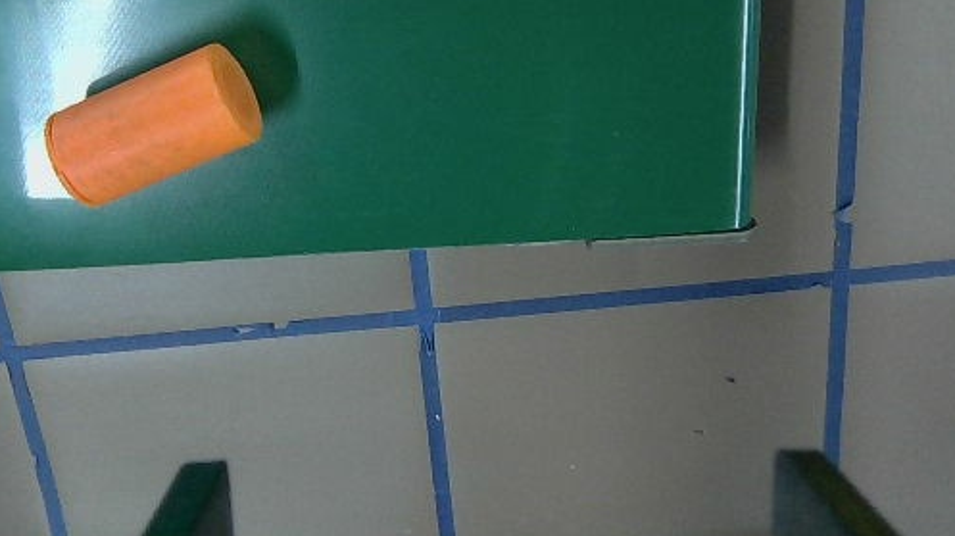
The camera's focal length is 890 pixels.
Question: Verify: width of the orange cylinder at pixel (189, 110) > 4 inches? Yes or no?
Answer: No

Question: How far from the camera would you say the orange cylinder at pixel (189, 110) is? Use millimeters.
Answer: Approx. 375 millimeters

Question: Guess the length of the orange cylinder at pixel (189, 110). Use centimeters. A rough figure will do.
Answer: Approx. 9 centimeters

